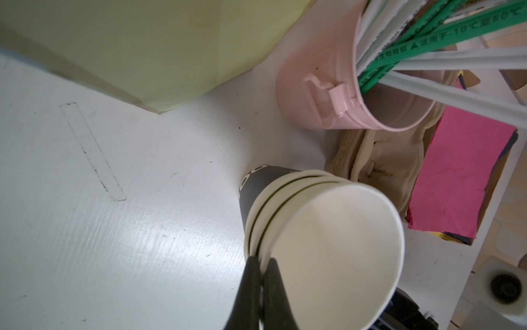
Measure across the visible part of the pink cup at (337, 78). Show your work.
Actual size ≈ 8.5 cm
Edges: (311, 42), (373, 129)
Apparent size = sqrt((373 - 311)^2 + (129 - 42)^2) = 107 px
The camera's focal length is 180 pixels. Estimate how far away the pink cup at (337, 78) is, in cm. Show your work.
Distance = focal length * actual size / apparent size = 180 * 8.5 / 107 = 14.3 cm
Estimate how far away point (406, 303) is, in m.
0.179
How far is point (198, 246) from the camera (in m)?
0.215
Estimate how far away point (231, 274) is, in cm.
23.5
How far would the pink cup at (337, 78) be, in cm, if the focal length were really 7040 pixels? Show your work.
Distance = focal length * actual size / apparent size = 7040 * 8.5 / 107 = 559.3 cm
